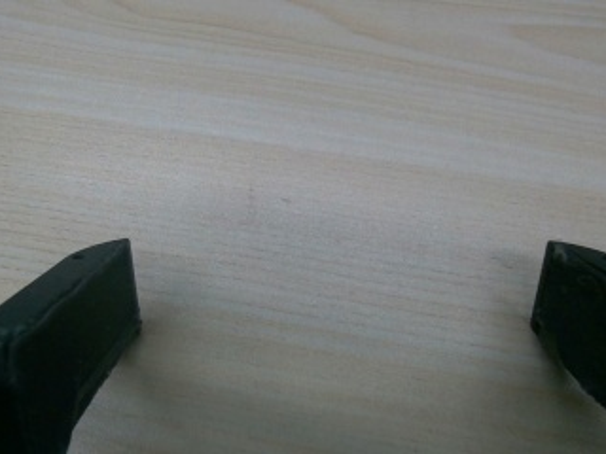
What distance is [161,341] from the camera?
0.321 feet

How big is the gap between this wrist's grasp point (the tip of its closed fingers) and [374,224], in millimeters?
14

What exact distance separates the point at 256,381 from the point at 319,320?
0.067 feet

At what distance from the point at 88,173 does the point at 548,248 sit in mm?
119

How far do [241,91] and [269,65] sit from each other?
0.01 meters

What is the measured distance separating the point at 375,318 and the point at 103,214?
7.8 cm

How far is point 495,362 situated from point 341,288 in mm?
40

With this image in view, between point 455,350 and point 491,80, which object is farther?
point 491,80

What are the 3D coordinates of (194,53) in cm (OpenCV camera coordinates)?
(-3.7, -6.0, 14.1)

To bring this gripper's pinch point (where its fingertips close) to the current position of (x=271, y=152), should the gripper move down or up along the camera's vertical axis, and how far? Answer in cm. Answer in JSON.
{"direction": "up", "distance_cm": 2.9}

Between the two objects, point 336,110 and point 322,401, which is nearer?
point 322,401

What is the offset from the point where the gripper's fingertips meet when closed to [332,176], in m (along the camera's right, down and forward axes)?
(0.001, -0.021, 0.007)

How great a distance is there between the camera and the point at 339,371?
96 millimetres

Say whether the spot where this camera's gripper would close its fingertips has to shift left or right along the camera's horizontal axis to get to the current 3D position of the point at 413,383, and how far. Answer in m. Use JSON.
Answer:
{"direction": "right", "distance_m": 0.018}

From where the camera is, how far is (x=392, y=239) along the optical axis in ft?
0.36

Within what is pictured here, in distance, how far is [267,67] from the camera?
13.8 cm

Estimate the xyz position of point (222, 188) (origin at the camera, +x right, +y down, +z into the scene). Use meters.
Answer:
(-0.023, -0.011, 0.117)

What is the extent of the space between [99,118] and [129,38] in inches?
1.43

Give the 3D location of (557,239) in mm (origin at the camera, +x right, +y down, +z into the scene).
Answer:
(70, 3, 113)

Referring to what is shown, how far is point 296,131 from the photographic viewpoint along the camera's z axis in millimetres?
127

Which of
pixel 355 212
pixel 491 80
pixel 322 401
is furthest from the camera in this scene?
pixel 491 80

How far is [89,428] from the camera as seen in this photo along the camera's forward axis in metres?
0.09

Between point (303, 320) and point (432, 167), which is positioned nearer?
point (303, 320)

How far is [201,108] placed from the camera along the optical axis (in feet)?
0.43

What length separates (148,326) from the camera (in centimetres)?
10.0

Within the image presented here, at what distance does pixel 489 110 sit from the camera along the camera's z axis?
0.13m

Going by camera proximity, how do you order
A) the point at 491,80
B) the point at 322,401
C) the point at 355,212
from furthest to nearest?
1. the point at 491,80
2. the point at 355,212
3. the point at 322,401
